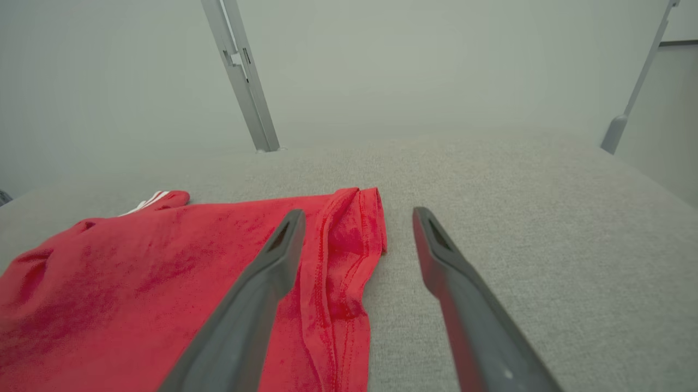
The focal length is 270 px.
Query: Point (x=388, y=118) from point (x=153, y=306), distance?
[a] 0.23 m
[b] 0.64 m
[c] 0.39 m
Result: b
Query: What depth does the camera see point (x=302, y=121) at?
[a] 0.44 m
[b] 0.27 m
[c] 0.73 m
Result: c
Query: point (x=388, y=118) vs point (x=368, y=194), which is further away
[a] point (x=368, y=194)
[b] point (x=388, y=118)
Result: b
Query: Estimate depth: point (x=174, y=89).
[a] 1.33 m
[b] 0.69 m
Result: b
